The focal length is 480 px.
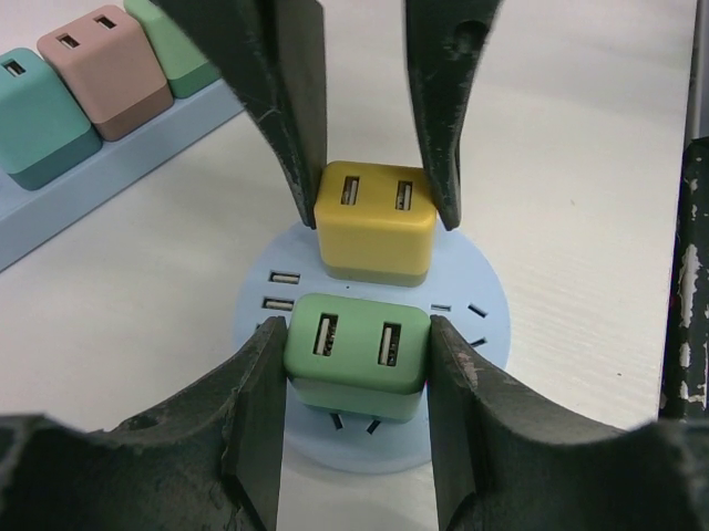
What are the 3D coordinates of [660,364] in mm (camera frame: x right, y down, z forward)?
(132, 43, 201)

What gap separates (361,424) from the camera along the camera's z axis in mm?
104

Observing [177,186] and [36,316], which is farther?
[177,186]

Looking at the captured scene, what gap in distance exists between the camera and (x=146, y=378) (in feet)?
0.667

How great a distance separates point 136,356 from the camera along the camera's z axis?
0.208 metres

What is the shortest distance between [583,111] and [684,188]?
7.1 centimetres

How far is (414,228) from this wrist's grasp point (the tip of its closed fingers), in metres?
0.036

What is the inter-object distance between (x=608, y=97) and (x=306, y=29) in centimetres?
22.9

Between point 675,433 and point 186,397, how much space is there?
7.2cm

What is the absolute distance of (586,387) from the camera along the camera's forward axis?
0.646 feet

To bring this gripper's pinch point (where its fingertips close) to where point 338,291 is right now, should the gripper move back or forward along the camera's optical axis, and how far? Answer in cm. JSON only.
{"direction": "forward", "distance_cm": 4.0}

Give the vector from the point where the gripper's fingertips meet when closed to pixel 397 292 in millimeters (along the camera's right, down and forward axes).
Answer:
(15, -8, 39)

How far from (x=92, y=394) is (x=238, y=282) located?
7.6cm

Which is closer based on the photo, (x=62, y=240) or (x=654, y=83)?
(x=62, y=240)

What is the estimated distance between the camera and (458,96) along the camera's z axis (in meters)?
0.112

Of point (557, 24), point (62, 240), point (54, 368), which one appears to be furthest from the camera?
point (557, 24)

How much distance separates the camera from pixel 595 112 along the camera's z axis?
279 mm

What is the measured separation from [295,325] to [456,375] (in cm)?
5.4

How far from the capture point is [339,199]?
0.508ft

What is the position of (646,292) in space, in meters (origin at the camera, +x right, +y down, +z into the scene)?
(0.136, 0.013, 0.219)

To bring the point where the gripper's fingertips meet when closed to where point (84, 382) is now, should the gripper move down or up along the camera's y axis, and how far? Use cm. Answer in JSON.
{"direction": "down", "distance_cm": 3.0}

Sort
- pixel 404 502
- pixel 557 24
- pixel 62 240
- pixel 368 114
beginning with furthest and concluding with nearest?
pixel 557 24, pixel 368 114, pixel 62 240, pixel 404 502

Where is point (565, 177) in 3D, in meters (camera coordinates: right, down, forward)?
(0.114, -0.047, 0.254)

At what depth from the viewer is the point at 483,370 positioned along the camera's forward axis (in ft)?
0.309

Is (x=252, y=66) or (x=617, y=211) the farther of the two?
(x=617, y=211)

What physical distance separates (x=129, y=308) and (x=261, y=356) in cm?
14.0

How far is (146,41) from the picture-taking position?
216 millimetres
